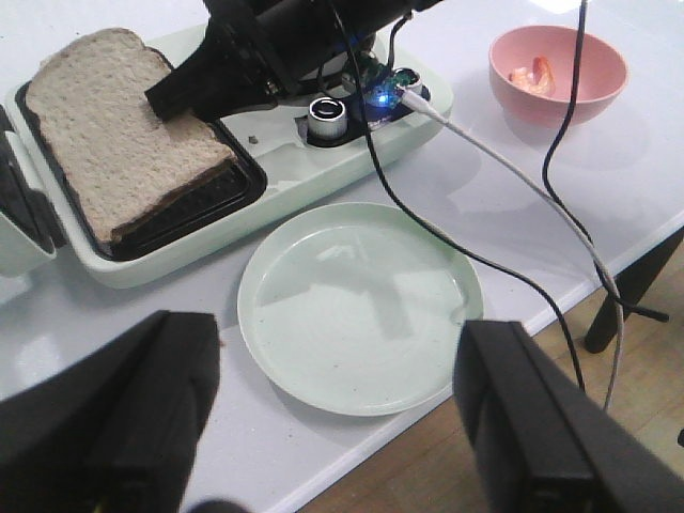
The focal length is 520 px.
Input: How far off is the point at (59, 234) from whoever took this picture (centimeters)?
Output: 37
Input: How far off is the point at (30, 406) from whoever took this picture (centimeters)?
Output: 7
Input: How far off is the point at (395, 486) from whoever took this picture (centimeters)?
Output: 103
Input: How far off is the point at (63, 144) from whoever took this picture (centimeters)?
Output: 37
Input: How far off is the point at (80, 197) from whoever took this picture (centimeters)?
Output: 35
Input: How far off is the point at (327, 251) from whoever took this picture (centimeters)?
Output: 44
